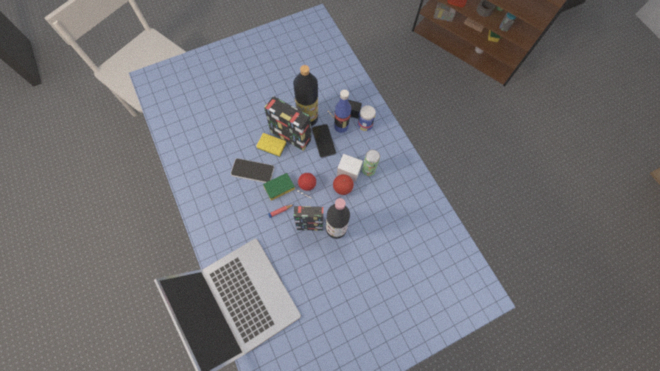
The distance from the sponge @ 271,144 to the box @ 349,166 is 1.1 ft.
By my estimate, the spot at pixel 276,128 is 4.7 ft from the camera.
Between the box @ 349,166 and the spot at pixel 406,116, the one more in the foreground is the box @ 349,166.
Checking the spot at pixel 479,195 against the spot at pixel 233,176, the farther from the camera turns out to be the spot at pixel 479,195.
